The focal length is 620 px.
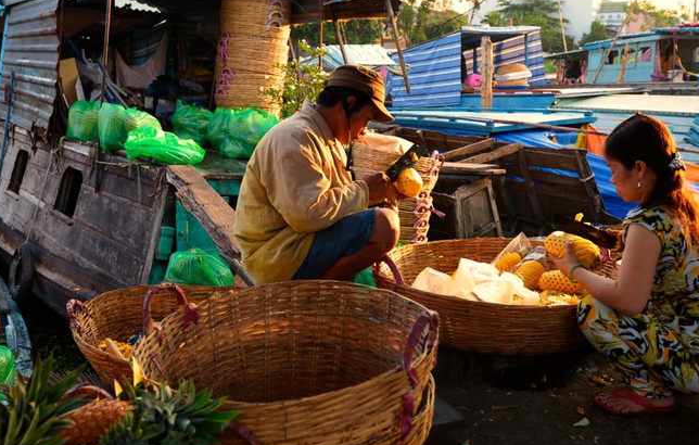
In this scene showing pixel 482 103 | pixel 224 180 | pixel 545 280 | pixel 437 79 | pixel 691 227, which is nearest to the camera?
pixel 691 227

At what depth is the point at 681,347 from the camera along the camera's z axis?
2.83m

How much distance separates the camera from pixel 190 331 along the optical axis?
210cm

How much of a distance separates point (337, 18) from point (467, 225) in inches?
124

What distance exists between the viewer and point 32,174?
818 centimetres

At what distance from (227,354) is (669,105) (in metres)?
12.0

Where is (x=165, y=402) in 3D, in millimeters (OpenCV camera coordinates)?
(-415, 405, 1396)

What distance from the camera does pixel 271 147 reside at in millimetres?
2949

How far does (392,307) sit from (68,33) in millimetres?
8213

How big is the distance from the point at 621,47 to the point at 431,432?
20.8 metres

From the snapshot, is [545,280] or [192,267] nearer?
[545,280]

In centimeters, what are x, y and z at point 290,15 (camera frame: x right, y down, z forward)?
(-72, -251, 753)

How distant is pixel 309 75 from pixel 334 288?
4932 mm

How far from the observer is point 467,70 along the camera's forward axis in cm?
1883

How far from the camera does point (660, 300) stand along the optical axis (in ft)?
9.47

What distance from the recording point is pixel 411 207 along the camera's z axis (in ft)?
15.8

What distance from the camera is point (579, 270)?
9.79 feet

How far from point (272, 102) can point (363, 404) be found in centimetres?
616

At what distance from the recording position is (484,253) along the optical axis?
4.48m

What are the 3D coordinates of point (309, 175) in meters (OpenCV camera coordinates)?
(-0.19, -0.22, 2.94)

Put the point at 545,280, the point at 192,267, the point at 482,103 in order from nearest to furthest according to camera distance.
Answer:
the point at 545,280, the point at 192,267, the point at 482,103

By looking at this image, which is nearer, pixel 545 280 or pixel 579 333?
pixel 579 333

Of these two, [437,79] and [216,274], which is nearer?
[216,274]
